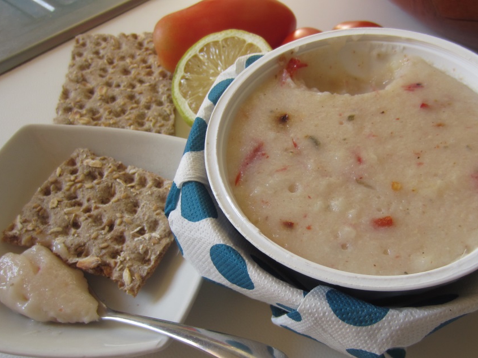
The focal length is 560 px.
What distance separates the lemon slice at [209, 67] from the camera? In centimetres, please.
25.6
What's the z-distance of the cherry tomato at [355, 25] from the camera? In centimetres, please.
27.6
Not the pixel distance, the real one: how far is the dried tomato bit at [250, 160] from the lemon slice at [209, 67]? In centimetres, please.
10.0
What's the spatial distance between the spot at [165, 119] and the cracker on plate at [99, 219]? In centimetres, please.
6.1
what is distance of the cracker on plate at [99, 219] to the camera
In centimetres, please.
21.9
